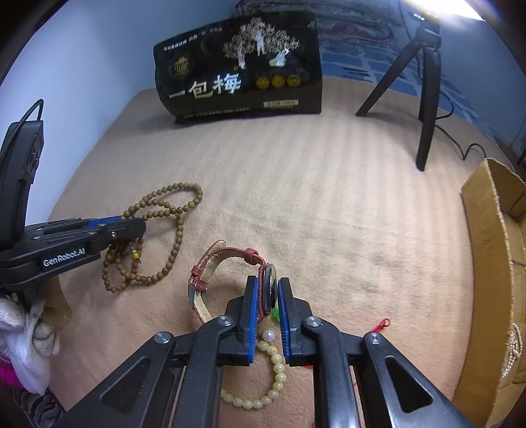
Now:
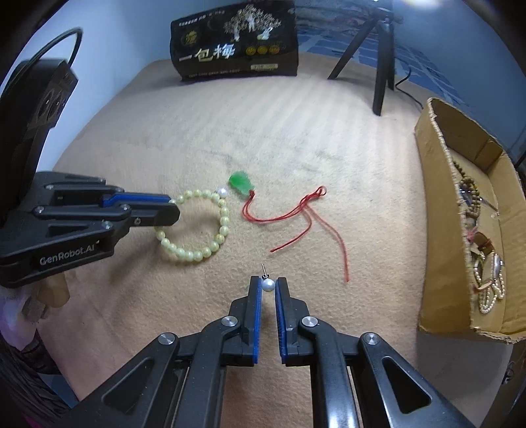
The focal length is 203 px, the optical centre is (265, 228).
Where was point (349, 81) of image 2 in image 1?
[381, 117]
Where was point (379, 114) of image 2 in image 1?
[422, 169]
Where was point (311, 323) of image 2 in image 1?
on the gripper
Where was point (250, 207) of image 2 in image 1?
hidden
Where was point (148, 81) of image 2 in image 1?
[136, 119]
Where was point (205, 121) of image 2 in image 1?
[218, 199]
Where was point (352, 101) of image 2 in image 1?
[395, 154]
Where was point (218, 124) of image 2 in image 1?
[237, 207]
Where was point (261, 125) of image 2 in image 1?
[298, 211]
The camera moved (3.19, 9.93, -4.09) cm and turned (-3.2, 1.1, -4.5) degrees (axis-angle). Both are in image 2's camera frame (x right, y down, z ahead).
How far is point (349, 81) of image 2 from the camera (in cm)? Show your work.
Same point in image 1: (381, 117)
Lens distortion: too large to triangulate
Estimated depth: about 26.9 cm
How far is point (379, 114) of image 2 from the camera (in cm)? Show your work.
Same point in image 1: (422, 169)
Lens distortion: too large to triangulate
Estimated depth: about 22.3 cm
